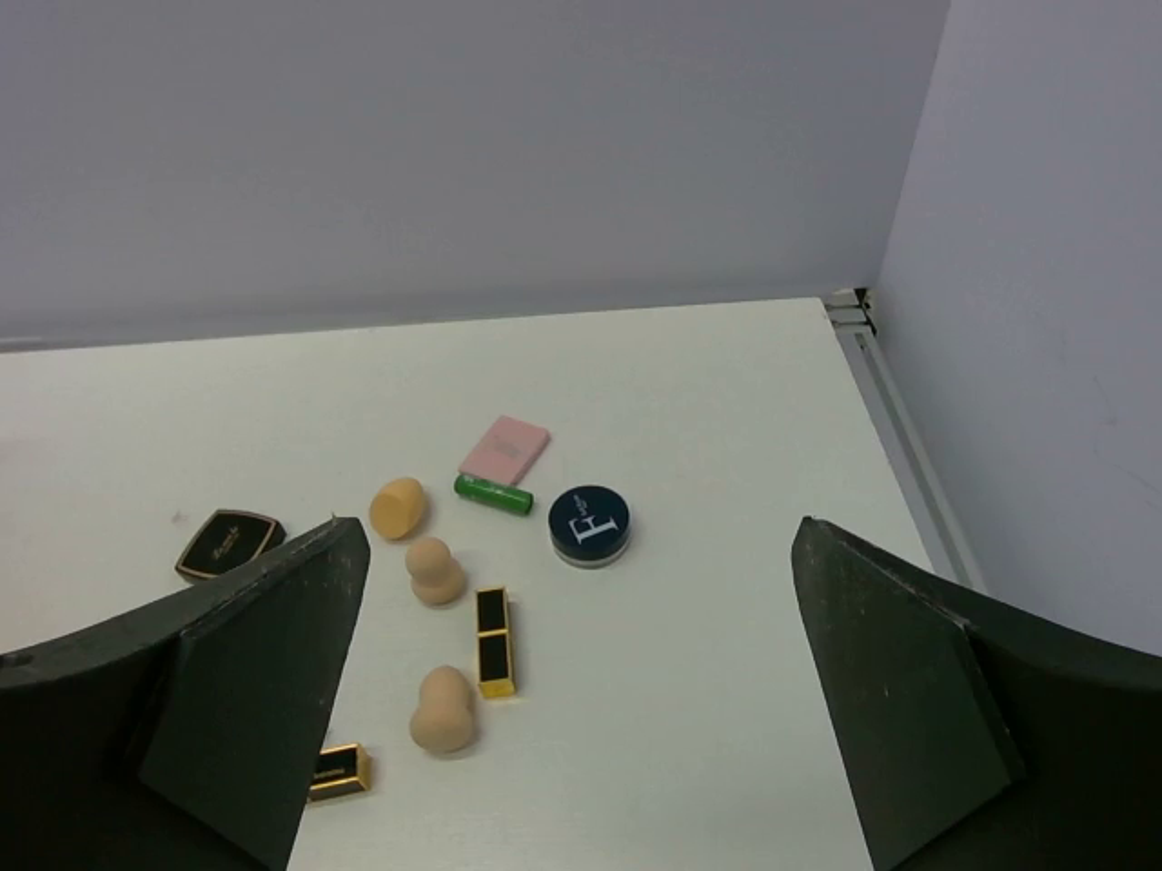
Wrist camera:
What does the dark round compact located at (x=587, y=516) measure across? Roughly is fine. Spell it out.

Six centimetres

Find the distance between the dark round compact located at (x=587, y=516) and the green tube located at (x=502, y=498). Roughly is fine. Spell it out.

Eight centimetres

Estimate depth: the dark round compact located at (x=587, y=516). Roughly is fine. Spell it out.

Fifty-five centimetres

